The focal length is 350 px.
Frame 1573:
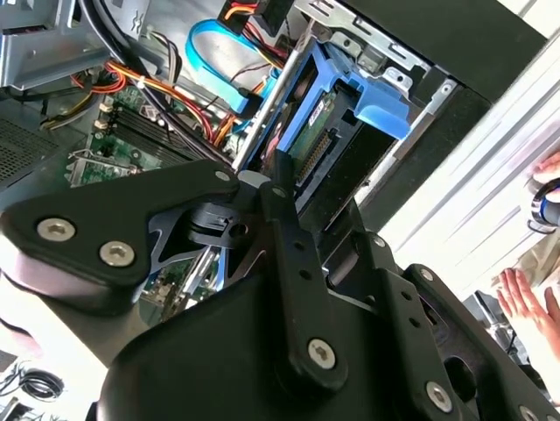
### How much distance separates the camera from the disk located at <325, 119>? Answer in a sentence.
The disk located at <325, 119> is at a depth of 12.7 centimeters.

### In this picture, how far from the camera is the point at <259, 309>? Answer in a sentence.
From where the picture was taken, the point at <259, 309> is about 7.6 centimeters away.

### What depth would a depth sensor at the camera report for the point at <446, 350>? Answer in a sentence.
In camera coordinates, the point at <446, 350> has a depth of 10.0 centimeters.

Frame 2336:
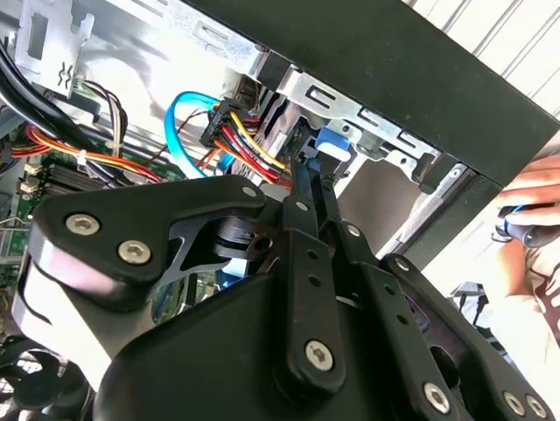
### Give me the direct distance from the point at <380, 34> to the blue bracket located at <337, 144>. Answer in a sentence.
The blue bracket located at <337, 144> lies at a distance from the point at <380, 34> of about 5.0 centimeters.

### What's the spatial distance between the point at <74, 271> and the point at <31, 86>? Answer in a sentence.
The estimated distance from the point at <31, 86> to the point at <74, 271> is 15.8 centimeters.

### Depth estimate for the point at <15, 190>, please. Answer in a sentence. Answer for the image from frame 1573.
From the lens, the point at <15, 190> is about 29.9 centimeters away.

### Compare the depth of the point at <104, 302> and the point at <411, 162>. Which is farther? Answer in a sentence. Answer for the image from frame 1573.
Between the point at <104, 302> and the point at <411, 162>, the greater distance from the camera belongs to the point at <411, 162>.

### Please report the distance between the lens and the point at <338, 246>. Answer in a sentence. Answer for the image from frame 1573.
The picture puts the point at <338, 246> at a depth of 13.3 centimeters.

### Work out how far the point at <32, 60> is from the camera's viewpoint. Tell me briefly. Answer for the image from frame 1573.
The depth of the point at <32, 60> is 22.6 centimeters.

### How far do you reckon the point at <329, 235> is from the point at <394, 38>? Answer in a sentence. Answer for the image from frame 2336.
A string stretched from the point at <329, 235> to the point at <394, 38> would measure 7.6 centimeters.

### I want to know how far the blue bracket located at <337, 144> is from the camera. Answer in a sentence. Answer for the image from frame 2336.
The blue bracket located at <337, 144> has a depth from the camera of 16.1 centimeters.

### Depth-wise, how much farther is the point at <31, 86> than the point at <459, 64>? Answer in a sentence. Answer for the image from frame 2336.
The extra depth of the point at <31, 86> over the point at <459, 64> is 4.1 centimeters.

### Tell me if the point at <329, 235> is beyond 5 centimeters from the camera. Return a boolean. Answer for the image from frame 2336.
true

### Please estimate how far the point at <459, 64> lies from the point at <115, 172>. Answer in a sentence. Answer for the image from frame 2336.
The estimated distance from the point at <115, 172> to the point at <459, 64> is 22.2 centimeters.

